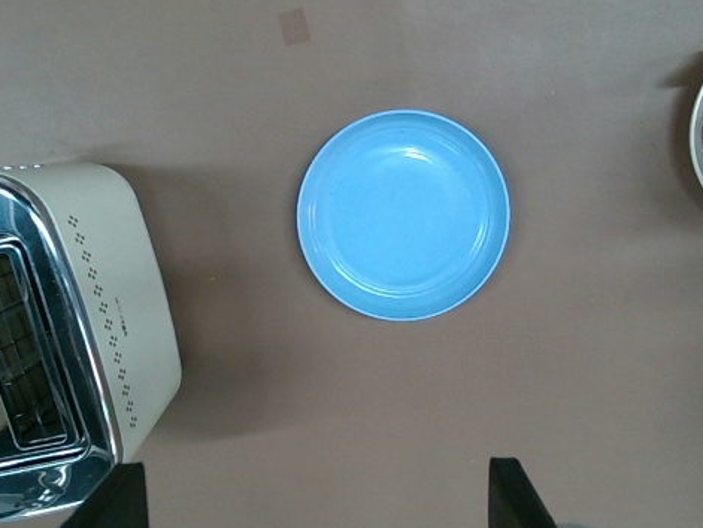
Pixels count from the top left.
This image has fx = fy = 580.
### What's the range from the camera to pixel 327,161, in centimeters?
Pixel 327,161 sits about 53.6 centimeters away.

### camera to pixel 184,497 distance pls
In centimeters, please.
Its depth is about 62.5 centimeters.

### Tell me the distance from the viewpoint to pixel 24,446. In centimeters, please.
About 41.7 centimeters.

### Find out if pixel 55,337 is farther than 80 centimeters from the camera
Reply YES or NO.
NO

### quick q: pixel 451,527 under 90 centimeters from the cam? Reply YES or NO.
YES

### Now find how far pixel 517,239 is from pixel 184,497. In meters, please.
My estimate is 0.443 meters.

